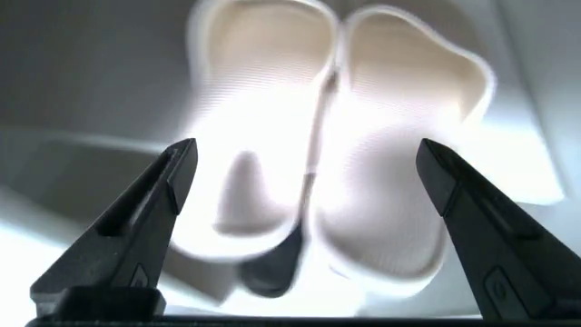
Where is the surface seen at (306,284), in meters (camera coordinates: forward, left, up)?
(0.387, -0.021, -0.158)

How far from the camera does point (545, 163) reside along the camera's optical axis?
21.0 cm

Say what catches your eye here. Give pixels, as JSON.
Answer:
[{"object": "white slippers", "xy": [336, 145]}]

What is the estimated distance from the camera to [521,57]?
25.3cm

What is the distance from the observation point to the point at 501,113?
0.753 feet

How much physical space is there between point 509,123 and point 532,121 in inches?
0.64

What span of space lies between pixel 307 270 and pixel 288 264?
0.091 feet

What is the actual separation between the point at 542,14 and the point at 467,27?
53 millimetres

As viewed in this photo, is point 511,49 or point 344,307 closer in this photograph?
point 511,49

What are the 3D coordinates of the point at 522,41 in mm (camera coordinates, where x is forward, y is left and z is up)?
(257, -200, 105)

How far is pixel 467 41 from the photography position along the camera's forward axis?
27.0cm

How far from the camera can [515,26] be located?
27.1 cm

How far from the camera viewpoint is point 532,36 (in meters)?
0.246

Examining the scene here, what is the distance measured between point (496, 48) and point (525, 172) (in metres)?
0.123

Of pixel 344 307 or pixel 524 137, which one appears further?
pixel 344 307

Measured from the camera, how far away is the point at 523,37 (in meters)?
0.256

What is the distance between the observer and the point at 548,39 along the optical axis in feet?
0.744
